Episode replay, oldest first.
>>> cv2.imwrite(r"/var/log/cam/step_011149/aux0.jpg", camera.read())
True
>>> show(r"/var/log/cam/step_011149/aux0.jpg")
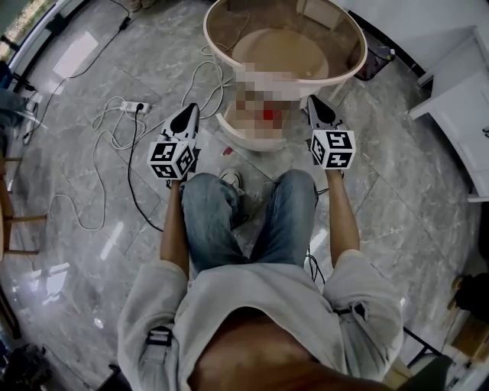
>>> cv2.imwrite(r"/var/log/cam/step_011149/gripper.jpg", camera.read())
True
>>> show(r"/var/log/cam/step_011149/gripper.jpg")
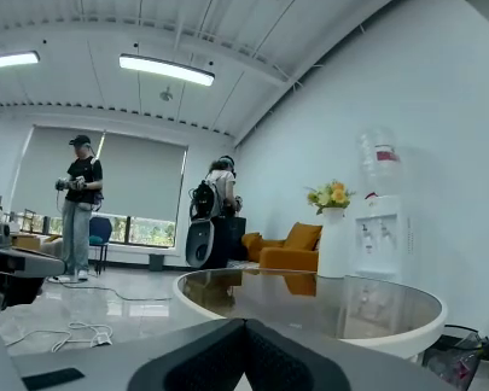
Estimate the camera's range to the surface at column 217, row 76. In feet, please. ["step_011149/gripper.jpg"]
8 feet
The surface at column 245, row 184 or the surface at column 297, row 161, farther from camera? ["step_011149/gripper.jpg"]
The surface at column 245, row 184
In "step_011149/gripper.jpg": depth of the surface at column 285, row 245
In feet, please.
6 feet
